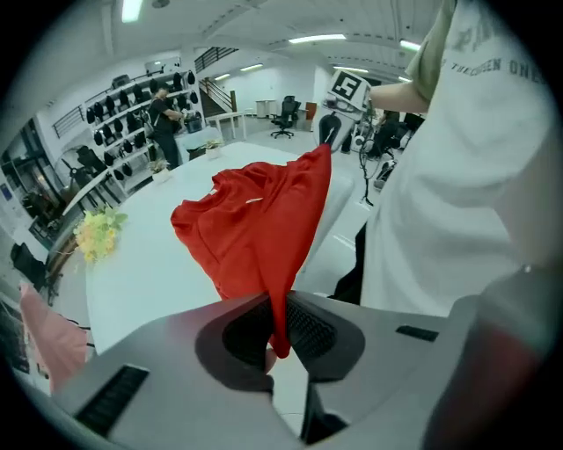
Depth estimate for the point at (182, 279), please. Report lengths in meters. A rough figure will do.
The depth is 0.2 m.

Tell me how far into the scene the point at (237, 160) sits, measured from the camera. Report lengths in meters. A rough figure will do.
Its depth is about 0.5 m.

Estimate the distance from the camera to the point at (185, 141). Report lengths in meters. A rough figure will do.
1.5 m, roughly.

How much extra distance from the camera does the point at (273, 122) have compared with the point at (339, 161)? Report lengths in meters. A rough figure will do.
Estimated 0.7 m.

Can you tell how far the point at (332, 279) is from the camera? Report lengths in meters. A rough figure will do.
1.0 m or so.

